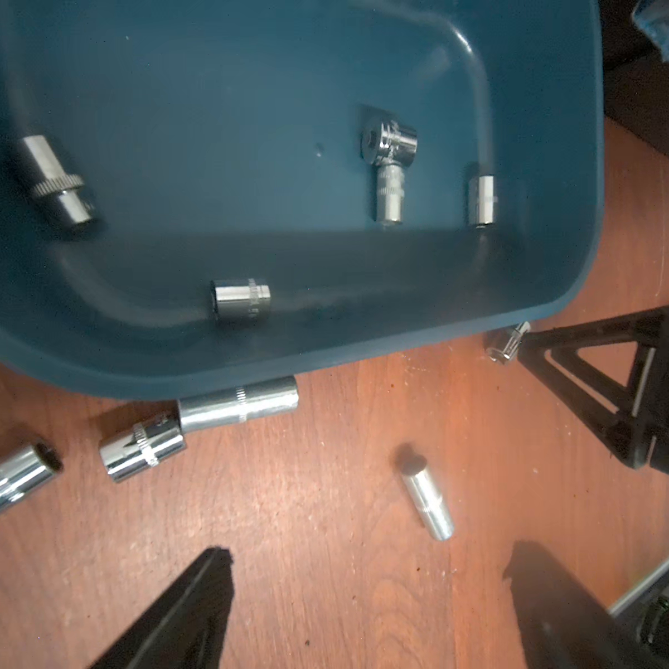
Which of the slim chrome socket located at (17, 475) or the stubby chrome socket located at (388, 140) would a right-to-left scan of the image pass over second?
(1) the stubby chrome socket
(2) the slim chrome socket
(2) the slim chrome socket

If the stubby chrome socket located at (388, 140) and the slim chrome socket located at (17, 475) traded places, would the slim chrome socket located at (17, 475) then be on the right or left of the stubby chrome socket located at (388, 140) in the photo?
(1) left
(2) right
(2) right

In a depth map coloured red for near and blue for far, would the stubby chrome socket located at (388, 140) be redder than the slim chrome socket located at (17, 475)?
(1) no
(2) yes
(1) no

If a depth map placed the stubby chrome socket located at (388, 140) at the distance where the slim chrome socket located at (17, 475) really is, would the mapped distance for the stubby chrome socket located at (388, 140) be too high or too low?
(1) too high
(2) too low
(2) too low

